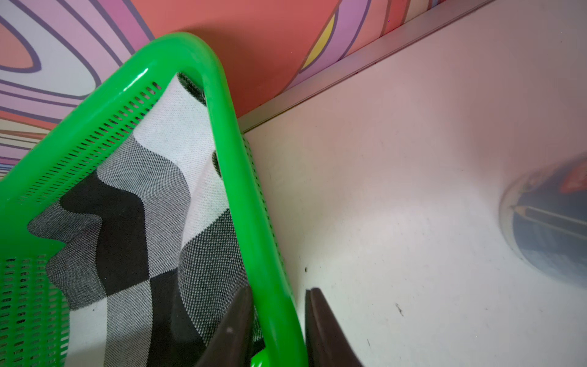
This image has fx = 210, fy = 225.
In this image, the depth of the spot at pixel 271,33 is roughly 18.9 centimetres.
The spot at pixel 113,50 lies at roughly 17.0 centimetres from the camera.
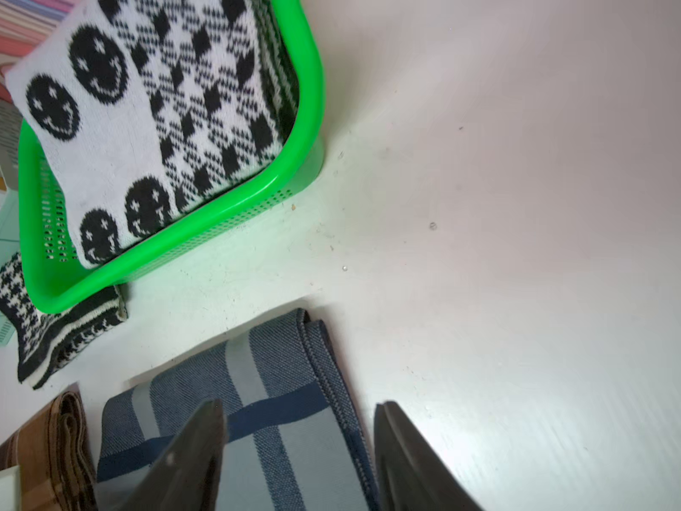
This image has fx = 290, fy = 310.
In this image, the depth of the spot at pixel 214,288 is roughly 30.2 centimetres.
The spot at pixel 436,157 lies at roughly 24.2 centimetres from the camera.
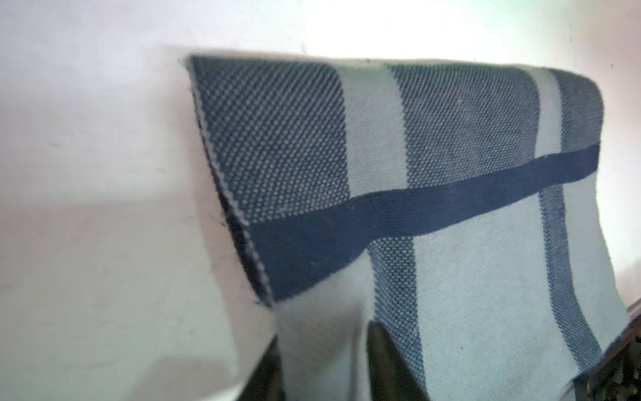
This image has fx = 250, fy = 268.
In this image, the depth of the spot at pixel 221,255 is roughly 11.0 centimetres.
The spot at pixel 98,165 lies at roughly 9.3 centimetres from the camera.
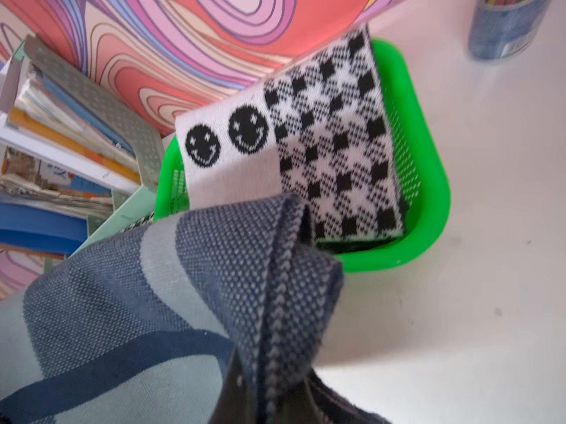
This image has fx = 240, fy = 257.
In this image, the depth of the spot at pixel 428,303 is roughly 27.4 centimetres.
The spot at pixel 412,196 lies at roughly 24.4 centimetres from the camera.
